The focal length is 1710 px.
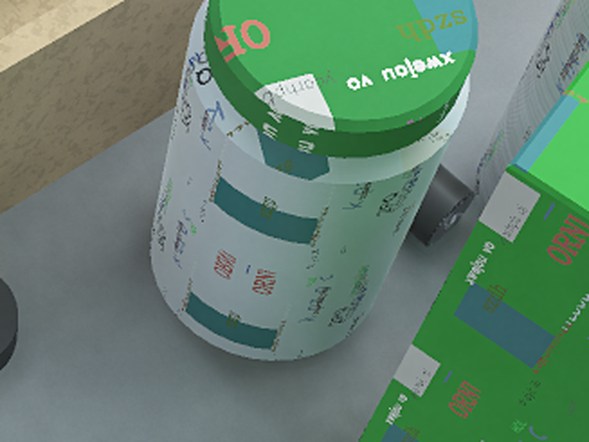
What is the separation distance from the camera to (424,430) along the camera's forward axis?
1.155 ft

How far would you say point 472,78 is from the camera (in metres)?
0.55

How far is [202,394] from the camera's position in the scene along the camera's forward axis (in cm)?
47.7

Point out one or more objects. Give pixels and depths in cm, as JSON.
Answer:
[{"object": "jar", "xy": [308, 128], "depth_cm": 38.1}]

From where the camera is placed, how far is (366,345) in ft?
1.62

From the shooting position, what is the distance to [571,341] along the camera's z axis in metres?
0.30
